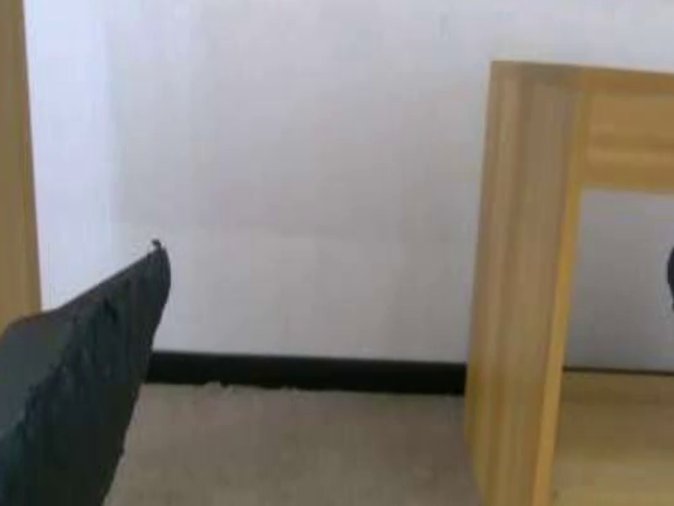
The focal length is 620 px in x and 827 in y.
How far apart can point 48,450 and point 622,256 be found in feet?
3.800

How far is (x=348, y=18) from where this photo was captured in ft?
3.417

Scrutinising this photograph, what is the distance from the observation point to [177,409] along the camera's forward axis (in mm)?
1085

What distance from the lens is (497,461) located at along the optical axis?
81.0cm

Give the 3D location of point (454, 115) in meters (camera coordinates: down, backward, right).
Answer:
(-0.180, -1.068, 0.207)

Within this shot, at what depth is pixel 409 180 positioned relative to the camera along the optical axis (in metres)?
1.091

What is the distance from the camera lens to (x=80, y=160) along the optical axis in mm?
1097

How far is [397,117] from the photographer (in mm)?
1071

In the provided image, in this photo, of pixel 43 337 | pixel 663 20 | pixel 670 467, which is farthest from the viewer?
pixel 663 20

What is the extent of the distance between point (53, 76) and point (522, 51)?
802 mm

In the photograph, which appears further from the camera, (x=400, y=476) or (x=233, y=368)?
(x=233, y=368)

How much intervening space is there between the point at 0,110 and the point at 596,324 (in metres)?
0.983

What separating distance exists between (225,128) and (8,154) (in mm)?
386

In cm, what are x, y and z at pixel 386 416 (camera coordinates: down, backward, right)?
(21.9, -108.3, 8.9)

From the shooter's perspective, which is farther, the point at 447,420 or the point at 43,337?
the point at 447,420

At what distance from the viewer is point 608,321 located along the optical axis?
111.6 cm

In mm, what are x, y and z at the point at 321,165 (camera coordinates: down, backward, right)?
(-116, -1089, -25)

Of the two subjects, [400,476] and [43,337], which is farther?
[400,476]

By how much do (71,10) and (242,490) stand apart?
65.7 cm

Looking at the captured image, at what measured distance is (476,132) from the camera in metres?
1.072

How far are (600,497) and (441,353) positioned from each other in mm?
441

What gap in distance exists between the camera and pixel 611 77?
1.904 ft

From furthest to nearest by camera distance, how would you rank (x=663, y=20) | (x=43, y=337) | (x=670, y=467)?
(x=663, y=20) → (x=670, y=467) → (x=43, y=337)
